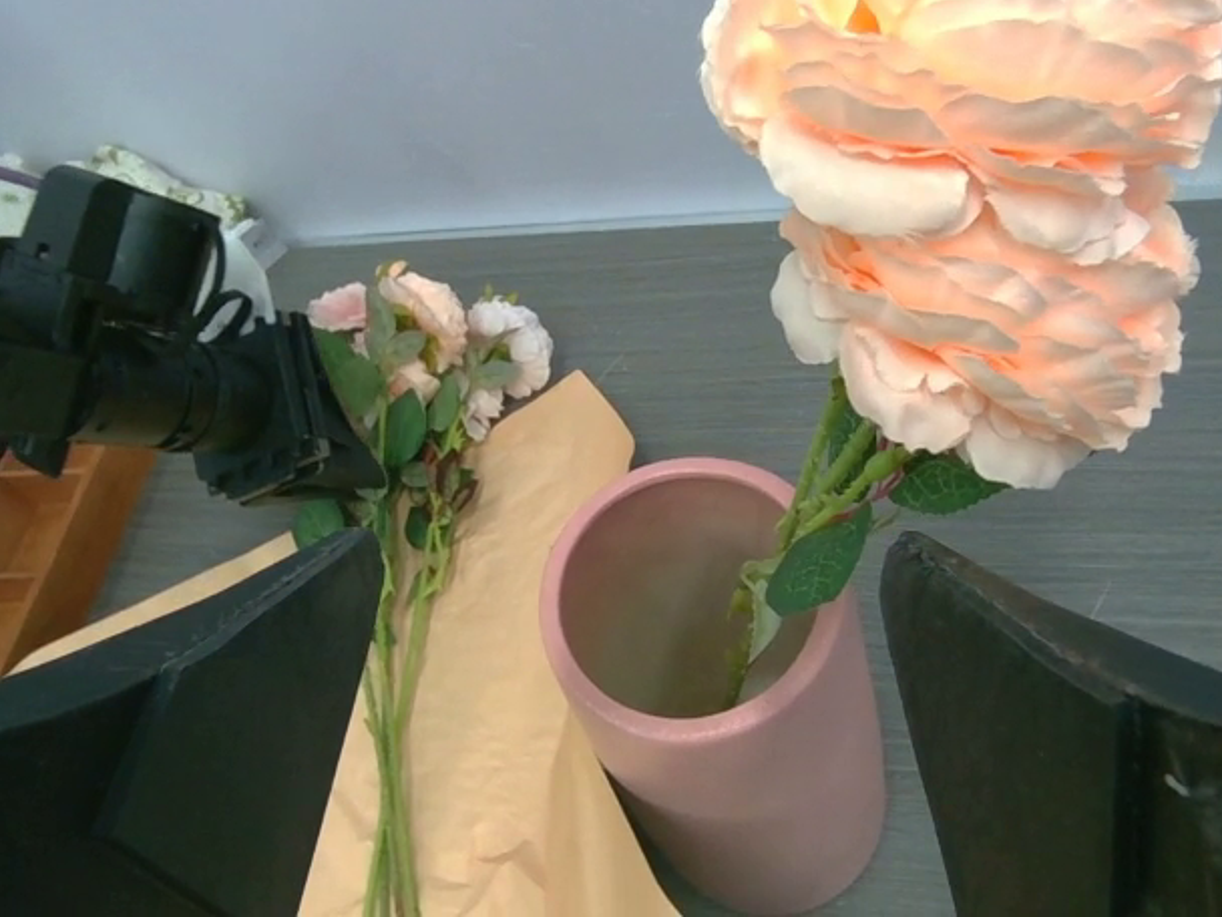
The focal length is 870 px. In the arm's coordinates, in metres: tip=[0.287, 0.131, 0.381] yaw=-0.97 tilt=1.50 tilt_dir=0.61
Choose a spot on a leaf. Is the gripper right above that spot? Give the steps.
Leaf: at (819, 564)
Spot straight below the gripper: (708, 722)
Offset right in the image ≈ 0.033 m
Offset up in the image ≈ 0.030 m
Image right, in the arm's axes = (cos(yaw), sin(yaw)) = (cos(-0.97), sin(-0.97)) = (0.565, -0.825)
Image up, in the arm's axes = (-sin(yaw), cos(yaw)) = (0.825, 0.565)
Move = offset right × image right + offset up × image up = 0.033 × (0.565, -0.825) + 0.030 × (0.825, 0.565) = (0.043, -0.010) m
Goal = tip + move = (0.287, 0.131) + (0.043, -0.010) = (0.330, 0.121) m
Distance to move = √(0.043² + (-0.010)²) = 0.044 m
Lined up (within 0.02 m)? 0.044 ≥ 0.02, so no
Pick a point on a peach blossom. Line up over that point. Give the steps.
Peach blossom: at (943, 83)
Spot straight below the gripper: (708, 722)
Offset right in the image ≈ 0.057 m
Offset up in the image ≈ 0.036 m
Image right, in the arm's axes = (cos(yaw), sin(yaw)) = (cos(-0.97), sin(-0.97)) = (0.565, -0.825)
Image up, in the arm's axes = (-sin(yaw), cos(yaw)) = (0.825, 0.565)
Move = offset right × image right + offset up × image up = 0.057 × (0.565, -0.825) + 0.036 × (0.825, 0.565) = (0.062, -0.027) m
Goal = tip + move = (0.287, 0.131) + (0.062, -0.027) = (0.349, 0.104) m
Distance to move = √(0.062² + (-0.027)²) = 0.068 m
Lined up before the move (within 0.02 m)? 0.068 ≥ 0.02, so no
